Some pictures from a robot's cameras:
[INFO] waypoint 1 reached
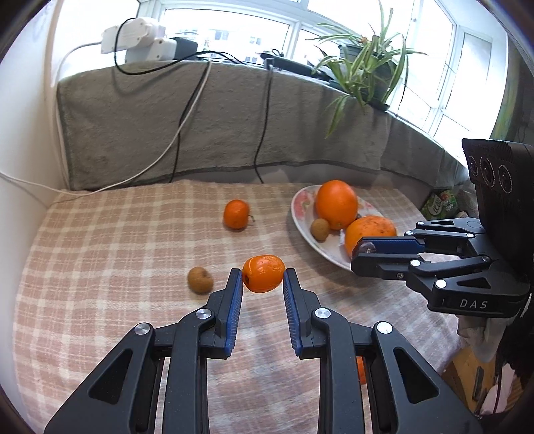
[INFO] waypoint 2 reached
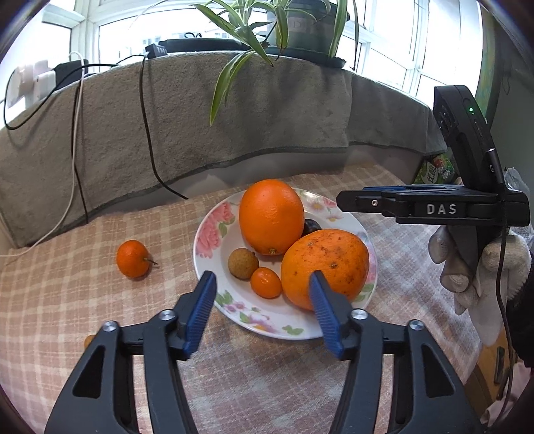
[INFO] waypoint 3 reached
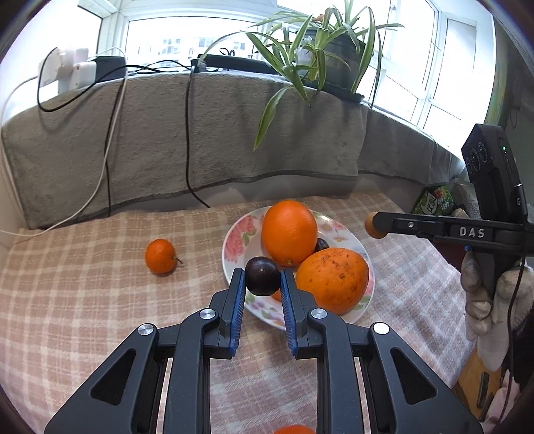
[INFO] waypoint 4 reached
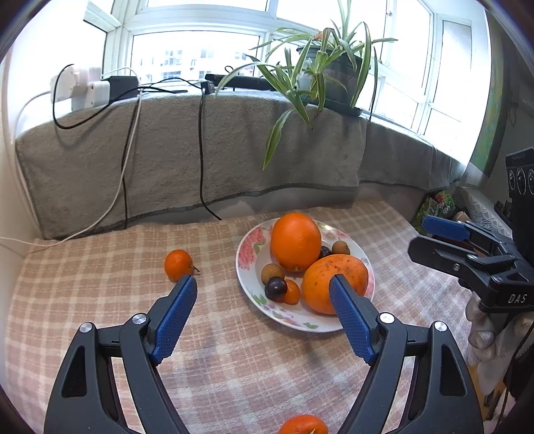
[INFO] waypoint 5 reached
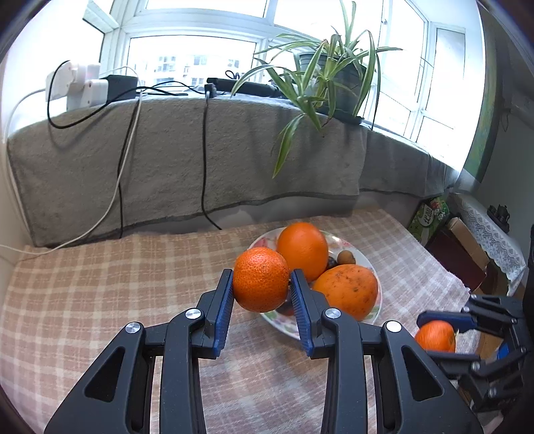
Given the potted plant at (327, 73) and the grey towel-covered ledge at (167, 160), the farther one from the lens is the grey towel-covered ledge.
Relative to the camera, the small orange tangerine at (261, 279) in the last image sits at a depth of 0.10 metres.
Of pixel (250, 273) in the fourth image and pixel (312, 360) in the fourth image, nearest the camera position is pixel (312, 360) in the fourth image.
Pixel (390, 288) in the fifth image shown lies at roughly 0.27 metres from the camera.
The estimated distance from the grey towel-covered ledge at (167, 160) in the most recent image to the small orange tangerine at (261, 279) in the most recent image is 0.22 metres.
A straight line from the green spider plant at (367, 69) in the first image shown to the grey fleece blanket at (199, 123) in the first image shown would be 0.26 metres long.
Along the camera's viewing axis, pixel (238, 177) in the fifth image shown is 0.31 metres out.
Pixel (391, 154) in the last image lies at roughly 0.41 metres from the camera.
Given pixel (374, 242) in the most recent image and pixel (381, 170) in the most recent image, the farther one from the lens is pixel (381, 170) in the most recent image.
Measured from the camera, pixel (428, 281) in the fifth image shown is 0.28 metres away.
